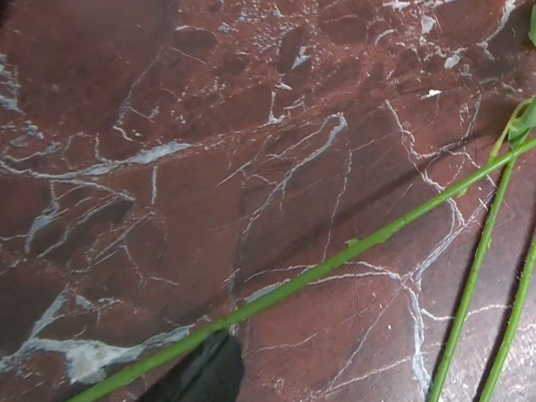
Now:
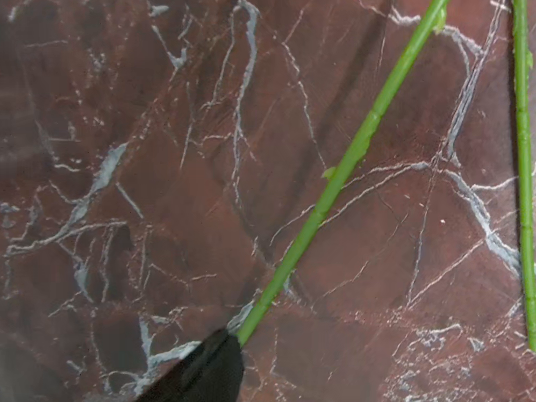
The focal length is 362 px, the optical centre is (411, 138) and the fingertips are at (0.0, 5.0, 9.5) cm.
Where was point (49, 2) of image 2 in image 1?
[214, 38]
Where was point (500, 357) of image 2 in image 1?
out of view
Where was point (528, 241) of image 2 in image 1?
[444, 371]
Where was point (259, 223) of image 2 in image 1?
[249, 259]
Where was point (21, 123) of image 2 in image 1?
[117, 85]
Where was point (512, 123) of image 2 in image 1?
[464, 277]
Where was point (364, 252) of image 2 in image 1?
[318, 325]
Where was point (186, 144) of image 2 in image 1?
[236, 171]
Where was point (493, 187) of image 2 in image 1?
[435, 317]
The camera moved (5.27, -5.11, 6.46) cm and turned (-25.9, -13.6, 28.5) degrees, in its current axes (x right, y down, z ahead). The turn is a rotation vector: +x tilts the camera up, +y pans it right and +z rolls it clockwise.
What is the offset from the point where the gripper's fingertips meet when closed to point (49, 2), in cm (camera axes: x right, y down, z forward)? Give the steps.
Match in image 1: (214, 38)
Lens distortion: small
With the camera's turn undone = (214, 38) rotated by (25.9, 13.6, -28.5) degrees = (223, -39)
Parallax in x = 223 − 49 = 174 px
Pixels from centre = 223 − 411 = -188 px
Depth = (focal length × move right − pixels from centre × move ahead) ÷ parallax = (362 × 5.27 − (-188) × 6.46) ÷ 174 = (1907.74 − (-1214.48)) ÷ 174 = 3122.22 ÷ 174 = 17.9 cm
Right of the camera ≈ -17.9 cm
Down from the camera ≈ -6.3 cm
From the fingertips = (right, down, depth) − fingertips = (-17.9, -6.3, 17.9) − (0.0, 5.0, 9.5) = (-17.9, -11.3, 8.4) cm
Is that point where the fingertips would close? no
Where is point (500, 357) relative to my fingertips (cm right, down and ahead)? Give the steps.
Match in image 1: out of view, so can't triangulate
Depth by eye ≈ 18.7 cm
Right of the camera ≈ 4.6 cm
Down from the camera ≈ 10.6 cm
From the fingertips = (right, down, depth) − fingertips = (4.6, 10.6, 18.7) − (0.0, 5.0, 9.5) = (4.6, 5.6, 9.2) cm
Is that point where the fingertips would close? no
